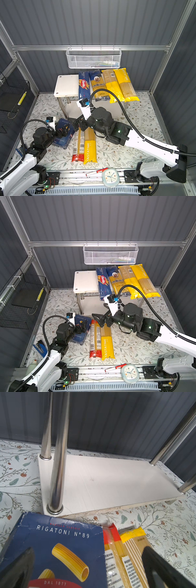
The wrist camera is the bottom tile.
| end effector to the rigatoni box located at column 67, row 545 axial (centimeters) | 5.7 |
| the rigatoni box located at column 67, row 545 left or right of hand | left |
